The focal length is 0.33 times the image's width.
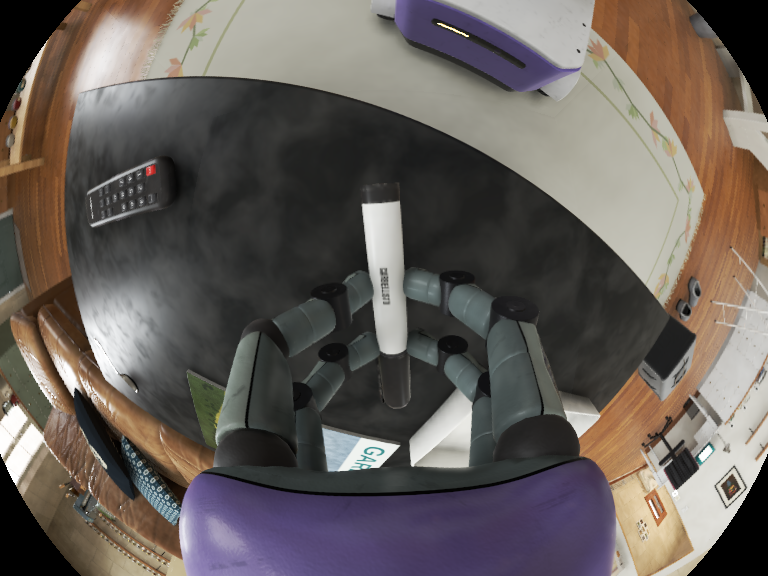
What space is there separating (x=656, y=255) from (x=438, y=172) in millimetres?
1147

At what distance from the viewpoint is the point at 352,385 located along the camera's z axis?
9.10 inches

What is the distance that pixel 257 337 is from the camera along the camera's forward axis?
71 millimetres

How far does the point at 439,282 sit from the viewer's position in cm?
10.8

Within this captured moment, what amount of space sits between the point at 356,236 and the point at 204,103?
0.555 ft

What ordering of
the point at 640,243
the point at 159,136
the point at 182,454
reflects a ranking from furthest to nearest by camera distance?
the point at 640,243 > the point at 182,454 > the point at 159,136

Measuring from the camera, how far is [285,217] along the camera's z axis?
0.17 m

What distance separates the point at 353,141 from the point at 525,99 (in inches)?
23.41

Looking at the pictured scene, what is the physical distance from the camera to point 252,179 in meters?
0.15

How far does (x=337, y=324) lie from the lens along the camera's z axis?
0.10m

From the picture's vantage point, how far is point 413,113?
1.525 feet

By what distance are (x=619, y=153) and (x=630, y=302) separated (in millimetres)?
665

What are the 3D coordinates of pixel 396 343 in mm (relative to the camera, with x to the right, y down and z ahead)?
(7, 29, 130)

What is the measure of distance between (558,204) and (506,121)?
47.4cm

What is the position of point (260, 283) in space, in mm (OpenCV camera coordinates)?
(-99, -4, 187)

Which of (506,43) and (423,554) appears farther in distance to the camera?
(506,43)

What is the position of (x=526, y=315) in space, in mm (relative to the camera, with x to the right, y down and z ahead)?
(46, 9, 72)

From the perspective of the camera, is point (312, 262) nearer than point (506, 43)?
Yes

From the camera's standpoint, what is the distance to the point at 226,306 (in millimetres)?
196

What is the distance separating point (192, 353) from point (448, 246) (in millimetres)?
288

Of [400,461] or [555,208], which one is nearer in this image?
[555,208]

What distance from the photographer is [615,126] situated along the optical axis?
0.42 meters

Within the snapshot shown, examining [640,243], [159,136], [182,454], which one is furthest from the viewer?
[640,243]
